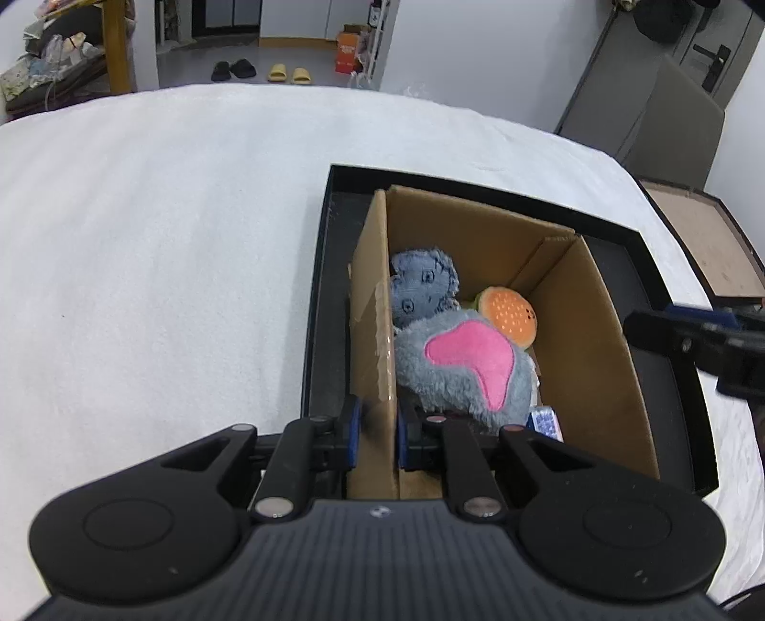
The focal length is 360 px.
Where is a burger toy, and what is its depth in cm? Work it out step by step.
Pixel: (509, 315)
Edges: (483, 289), (536, 336)
Size in pixels = √((536 - 483)² + (336 - 289)²) = 71 px
Actual size ≈ 5.2 cm
Distance = focal length · actual size / size in pixels = 360 · 5.2 / 71 = 26.4 cm
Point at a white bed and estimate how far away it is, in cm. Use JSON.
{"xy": [168, 268], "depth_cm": 26.3}
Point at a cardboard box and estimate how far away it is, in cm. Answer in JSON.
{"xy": [588, 335], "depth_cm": 20.9}
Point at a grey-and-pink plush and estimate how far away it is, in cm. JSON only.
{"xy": [466, 370], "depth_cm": 16.6}
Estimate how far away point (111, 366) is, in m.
0.20
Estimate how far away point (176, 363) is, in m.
0.22
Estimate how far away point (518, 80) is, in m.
1.24
